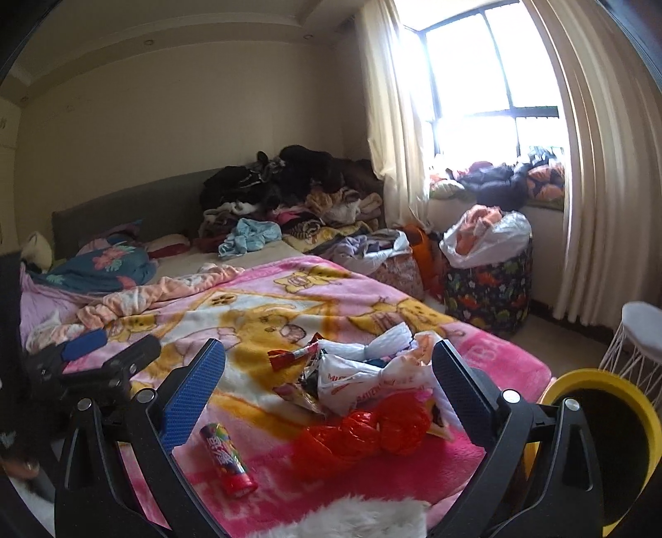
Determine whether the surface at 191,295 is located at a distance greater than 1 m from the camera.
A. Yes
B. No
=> B
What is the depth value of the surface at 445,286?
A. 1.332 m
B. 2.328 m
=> A
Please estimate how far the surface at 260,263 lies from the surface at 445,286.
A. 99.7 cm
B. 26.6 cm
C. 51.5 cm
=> A
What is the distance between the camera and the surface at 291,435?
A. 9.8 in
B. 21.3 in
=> A
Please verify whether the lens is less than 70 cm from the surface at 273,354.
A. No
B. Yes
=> B
